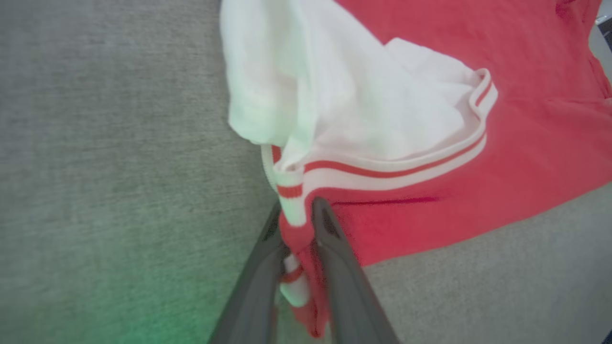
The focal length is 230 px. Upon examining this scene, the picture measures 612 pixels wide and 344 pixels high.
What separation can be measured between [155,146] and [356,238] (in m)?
0.088

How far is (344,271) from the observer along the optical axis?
66 mm

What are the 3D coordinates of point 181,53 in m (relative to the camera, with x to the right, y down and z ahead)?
(-0.052, -0.052, 0.094)

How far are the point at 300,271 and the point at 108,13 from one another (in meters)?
0.125

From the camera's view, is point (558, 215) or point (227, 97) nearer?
point (227, 97)

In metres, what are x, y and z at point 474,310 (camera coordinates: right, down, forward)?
(0.097, 0.076, 0.132)

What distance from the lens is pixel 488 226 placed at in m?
0.135

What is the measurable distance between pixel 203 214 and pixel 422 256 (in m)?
0.109

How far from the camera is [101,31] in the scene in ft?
0.281

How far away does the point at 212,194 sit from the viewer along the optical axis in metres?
0.090

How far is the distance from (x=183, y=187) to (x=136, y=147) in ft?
0.072

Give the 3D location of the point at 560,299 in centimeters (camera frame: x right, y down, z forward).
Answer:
(19.6, 9.3, 17.0)

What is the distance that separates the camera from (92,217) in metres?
0.076

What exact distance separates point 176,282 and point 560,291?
0.263 meters

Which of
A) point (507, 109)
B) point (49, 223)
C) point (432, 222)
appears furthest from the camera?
point (507, 109)

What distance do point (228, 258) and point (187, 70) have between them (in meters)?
0.077

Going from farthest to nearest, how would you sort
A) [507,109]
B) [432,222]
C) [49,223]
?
[507,109] > [432,222] > [49,223]

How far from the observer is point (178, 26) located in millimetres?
96

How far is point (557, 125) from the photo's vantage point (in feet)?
0.564

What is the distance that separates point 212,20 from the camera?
0.101 meters

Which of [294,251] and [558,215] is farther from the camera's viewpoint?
[558,215]

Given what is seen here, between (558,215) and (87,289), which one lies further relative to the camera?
(558,215)

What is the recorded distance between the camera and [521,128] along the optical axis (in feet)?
0.513
